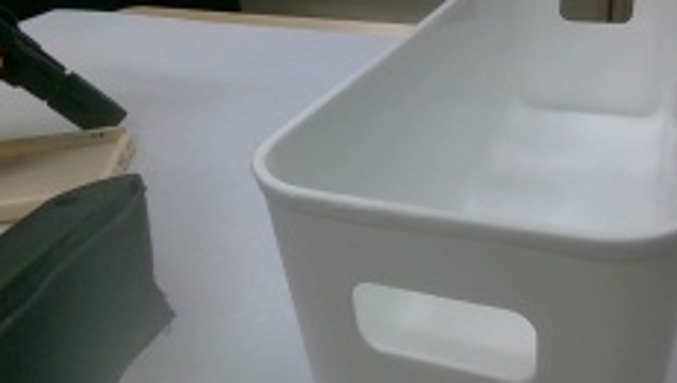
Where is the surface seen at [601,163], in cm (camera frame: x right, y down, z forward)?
(13.5, -1.4, 31.4)

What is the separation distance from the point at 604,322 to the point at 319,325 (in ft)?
0.225

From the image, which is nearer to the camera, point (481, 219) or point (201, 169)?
point (481, 219)

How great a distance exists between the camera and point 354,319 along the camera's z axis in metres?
0.152

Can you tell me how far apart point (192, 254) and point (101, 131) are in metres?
0.149

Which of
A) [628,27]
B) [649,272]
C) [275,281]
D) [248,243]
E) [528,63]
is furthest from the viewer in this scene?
[528,63]

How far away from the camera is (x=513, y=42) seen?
0.352 m

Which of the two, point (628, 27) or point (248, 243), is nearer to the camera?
point (248, 243)

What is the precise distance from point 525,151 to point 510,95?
0.164 ft

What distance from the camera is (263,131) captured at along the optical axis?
396 mm

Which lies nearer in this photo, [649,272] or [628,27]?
[649,272]

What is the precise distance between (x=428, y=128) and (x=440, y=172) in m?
0.028

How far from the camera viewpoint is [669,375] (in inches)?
8.01

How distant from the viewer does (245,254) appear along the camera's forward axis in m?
0.287

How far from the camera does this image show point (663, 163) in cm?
28.9

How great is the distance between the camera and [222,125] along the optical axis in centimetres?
40.9

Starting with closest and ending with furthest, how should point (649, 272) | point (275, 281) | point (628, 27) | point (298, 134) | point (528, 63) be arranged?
point (649, 272) → point (298, 134) → point (275, 281) → point (628, 27) → point (528, 63)

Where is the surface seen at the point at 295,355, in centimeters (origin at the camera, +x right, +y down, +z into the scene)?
(-1.4, 5.7, 23.1)

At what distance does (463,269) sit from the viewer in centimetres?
12.5

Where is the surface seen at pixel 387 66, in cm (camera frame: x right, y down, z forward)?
(1.6, -4.1, 20.6)

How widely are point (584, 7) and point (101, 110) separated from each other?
1353mm

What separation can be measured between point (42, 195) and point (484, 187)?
22.5 cm

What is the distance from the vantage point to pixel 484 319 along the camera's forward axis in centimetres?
23.5
